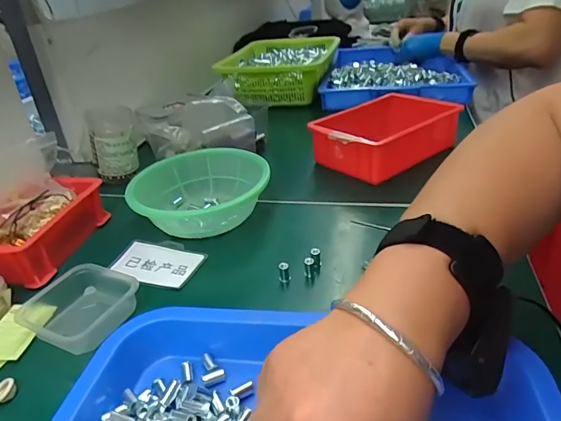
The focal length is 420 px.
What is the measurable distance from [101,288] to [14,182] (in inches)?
7.13

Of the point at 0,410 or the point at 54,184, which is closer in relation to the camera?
the point at 0,410

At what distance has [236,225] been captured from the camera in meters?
0.488

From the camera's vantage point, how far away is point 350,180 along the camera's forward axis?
59.2cm

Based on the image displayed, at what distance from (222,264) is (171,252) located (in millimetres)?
60

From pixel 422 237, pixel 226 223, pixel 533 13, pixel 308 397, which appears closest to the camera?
pixel 308 397

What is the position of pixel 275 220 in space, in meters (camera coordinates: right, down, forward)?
(-0.005, 0.012, 0.501)

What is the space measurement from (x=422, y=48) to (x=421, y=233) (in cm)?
93.9

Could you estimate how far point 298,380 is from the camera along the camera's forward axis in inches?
7.86

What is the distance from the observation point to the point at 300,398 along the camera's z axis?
0.192 metres

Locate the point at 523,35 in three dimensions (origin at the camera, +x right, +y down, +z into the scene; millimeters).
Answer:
(468, -337, 808)

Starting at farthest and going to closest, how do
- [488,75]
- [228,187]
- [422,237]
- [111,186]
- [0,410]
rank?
[488,75]
[111,186]
[228,187]
[0,410]
[422,237]

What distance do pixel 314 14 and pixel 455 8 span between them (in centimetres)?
63.7

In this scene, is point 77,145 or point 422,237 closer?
point 422,237

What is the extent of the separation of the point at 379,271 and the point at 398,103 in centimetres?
51.0

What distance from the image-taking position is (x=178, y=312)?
0.328 meters

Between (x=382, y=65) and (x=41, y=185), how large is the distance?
2.199ft

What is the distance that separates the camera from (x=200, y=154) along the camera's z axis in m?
0.566

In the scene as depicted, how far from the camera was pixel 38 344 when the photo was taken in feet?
1.143

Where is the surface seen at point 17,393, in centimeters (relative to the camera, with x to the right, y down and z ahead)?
(-19.9, 13.8, 31.7)

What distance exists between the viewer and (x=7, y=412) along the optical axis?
309mm

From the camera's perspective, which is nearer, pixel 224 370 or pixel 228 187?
pixel 224 370

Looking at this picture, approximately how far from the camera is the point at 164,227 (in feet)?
1.527
